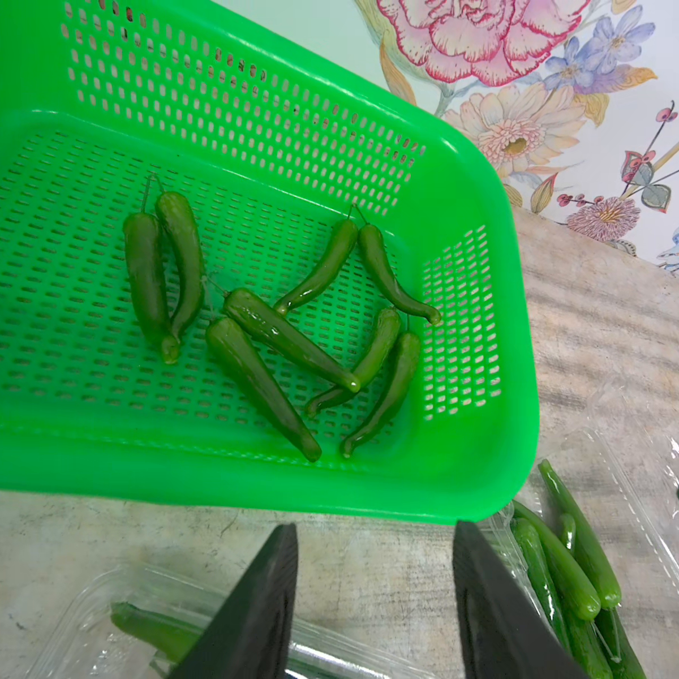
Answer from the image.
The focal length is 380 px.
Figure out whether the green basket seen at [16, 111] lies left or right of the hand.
Aligning the TCP with the green basket requires a shift to the left.
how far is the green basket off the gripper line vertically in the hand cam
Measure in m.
In the wrist camera image, the vertical offset of the green basket from the gripper's pointing line is 0.096m up.
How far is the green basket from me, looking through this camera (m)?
The camera's distance to the green basket comes out to 0.246m.
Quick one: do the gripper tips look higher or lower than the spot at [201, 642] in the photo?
The gripper tips are higher in the photo.
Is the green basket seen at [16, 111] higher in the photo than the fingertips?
Yes.
